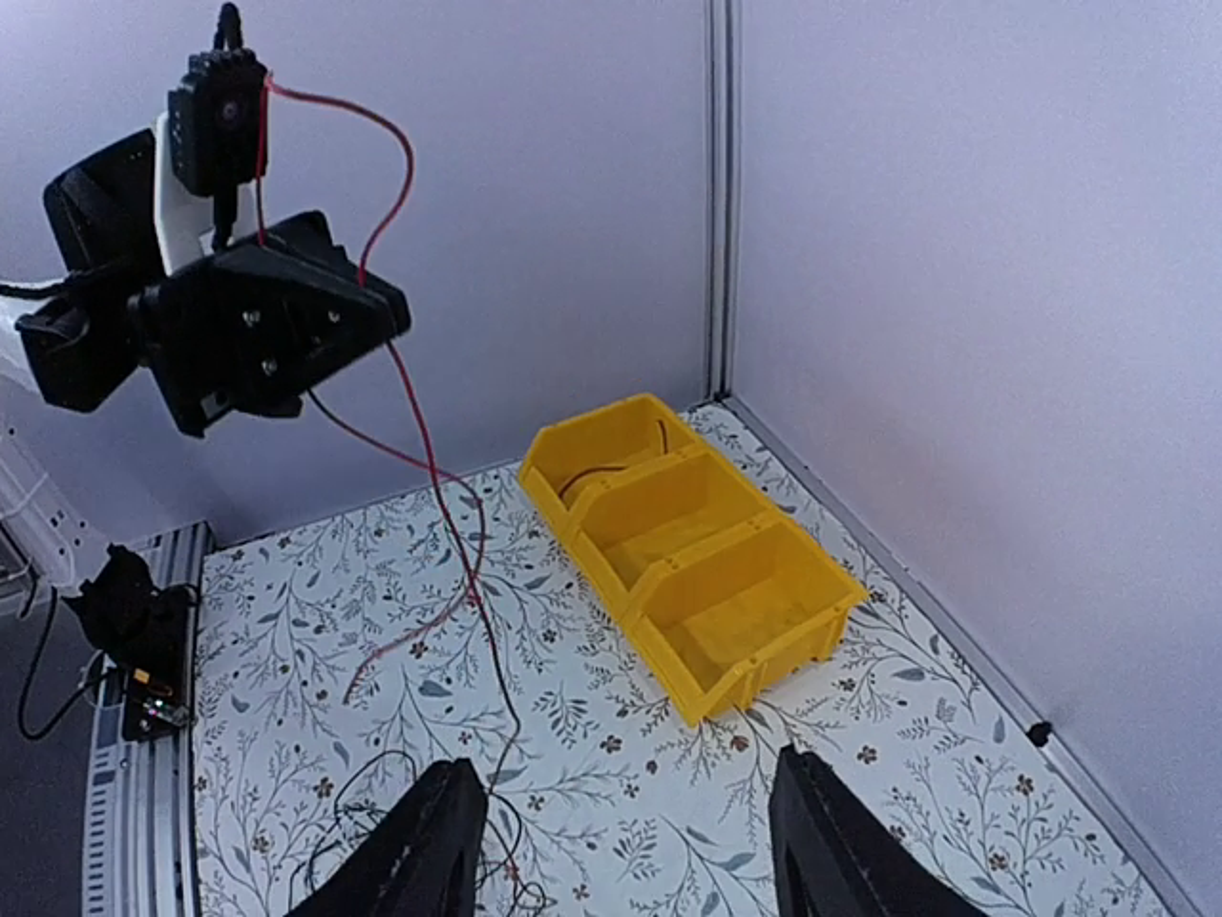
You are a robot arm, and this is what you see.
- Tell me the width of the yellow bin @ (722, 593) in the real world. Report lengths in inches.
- 7.1 in
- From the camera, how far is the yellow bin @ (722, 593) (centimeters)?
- 60.0 cm
